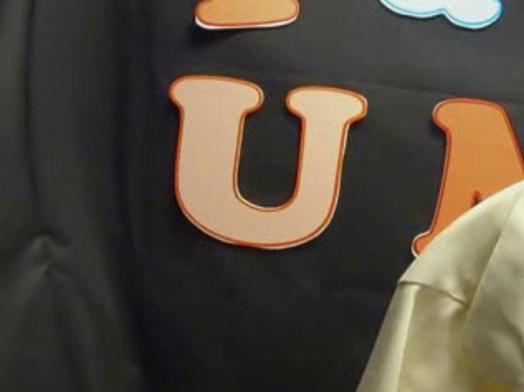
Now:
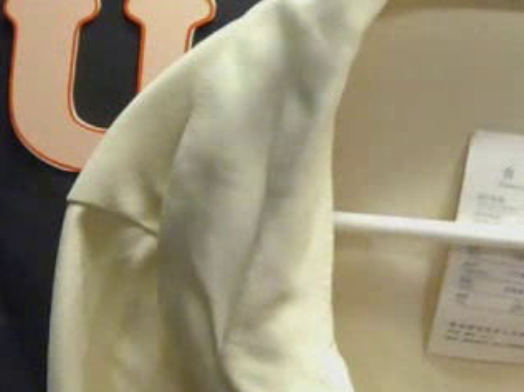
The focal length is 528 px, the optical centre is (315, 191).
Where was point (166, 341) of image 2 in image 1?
[457, 362]
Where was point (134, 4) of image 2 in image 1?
[295, 98]
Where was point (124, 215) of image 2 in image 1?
[443, 291]
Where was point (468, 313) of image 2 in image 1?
out of view
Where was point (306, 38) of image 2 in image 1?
out of view
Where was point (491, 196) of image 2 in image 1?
out of view
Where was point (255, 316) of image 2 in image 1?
out of view
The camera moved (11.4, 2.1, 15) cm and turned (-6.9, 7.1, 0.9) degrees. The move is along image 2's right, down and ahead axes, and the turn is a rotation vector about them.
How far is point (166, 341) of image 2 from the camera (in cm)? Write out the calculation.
Same point in image 1: (457, 362)
Lens distortion: too large to triangulate
Depth by eye ≈ 19.7 cm
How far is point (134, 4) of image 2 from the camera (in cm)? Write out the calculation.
Same point in image 1: (295, 98)
Lens distortion: too large to triangulate
Depth by eye ≈ 68.3 cm
